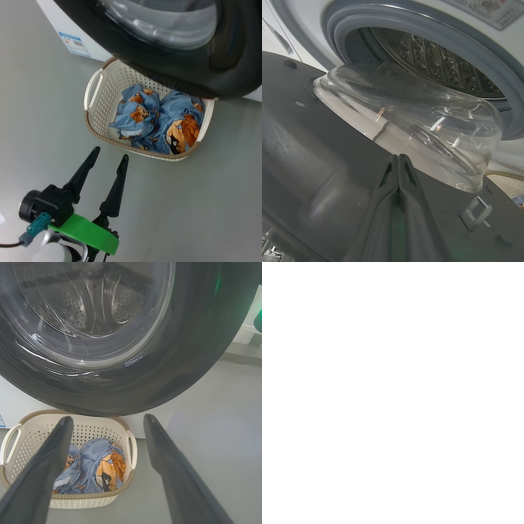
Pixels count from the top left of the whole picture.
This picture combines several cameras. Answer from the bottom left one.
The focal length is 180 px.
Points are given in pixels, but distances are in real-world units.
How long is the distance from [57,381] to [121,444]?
0.776 ft

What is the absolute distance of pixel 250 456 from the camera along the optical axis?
0.676 m

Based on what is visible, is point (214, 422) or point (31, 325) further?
point (214, 422)

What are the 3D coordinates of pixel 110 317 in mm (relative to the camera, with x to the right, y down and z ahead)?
(-42, -155, 364)

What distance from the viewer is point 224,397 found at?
3.065 ft

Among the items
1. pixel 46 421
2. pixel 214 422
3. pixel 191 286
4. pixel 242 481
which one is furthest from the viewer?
pixel 214 422

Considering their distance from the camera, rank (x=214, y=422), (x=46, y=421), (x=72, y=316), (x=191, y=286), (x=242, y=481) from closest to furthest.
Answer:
(x=191, y=286) → (x=72, y=316) → (x=46, y=421) → (x=242, y=481) → (x=214, y=422)

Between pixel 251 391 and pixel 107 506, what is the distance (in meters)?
0.964

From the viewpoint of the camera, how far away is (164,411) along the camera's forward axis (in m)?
0.520

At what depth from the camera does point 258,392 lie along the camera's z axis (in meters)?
1.035

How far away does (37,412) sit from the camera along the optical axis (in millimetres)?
445

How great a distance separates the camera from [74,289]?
0.329 metres

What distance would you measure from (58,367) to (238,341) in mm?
1428

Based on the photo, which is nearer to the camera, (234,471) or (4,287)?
(4,287)

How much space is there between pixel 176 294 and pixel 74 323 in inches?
8.06

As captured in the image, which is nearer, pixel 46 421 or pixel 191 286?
pixel 191 286

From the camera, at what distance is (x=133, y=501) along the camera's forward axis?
46.7 centimetres

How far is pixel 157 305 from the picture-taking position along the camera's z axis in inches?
12.78

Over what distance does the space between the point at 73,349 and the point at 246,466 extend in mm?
662

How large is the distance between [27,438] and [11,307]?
0.306m

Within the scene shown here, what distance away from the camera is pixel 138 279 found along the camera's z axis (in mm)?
317

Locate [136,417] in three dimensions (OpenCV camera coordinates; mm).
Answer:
(13, 71, 528)

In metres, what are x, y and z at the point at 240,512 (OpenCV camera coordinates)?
(0.294, 0.322, 0.511)
